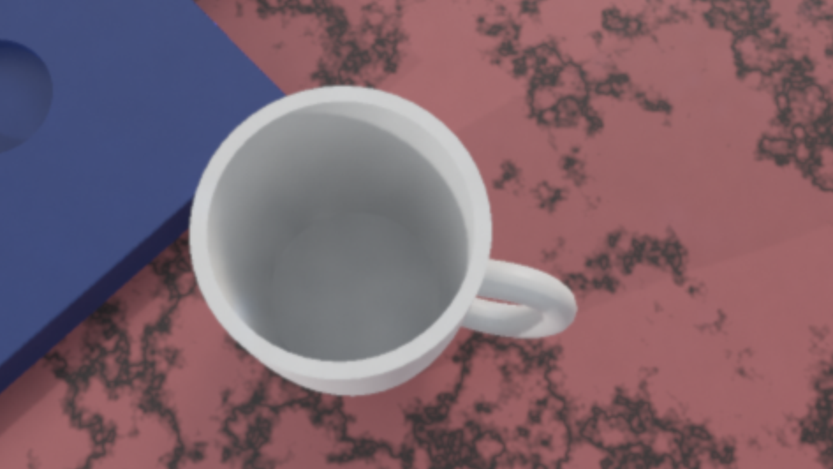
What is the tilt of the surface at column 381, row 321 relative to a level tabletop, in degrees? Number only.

0

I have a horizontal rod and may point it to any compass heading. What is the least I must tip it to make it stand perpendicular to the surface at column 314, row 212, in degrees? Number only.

8

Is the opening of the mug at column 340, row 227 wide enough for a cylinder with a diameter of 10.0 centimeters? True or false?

False

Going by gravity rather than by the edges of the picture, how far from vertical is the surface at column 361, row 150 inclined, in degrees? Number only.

2

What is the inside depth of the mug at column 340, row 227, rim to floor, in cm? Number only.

9.5

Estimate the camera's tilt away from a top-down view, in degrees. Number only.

14

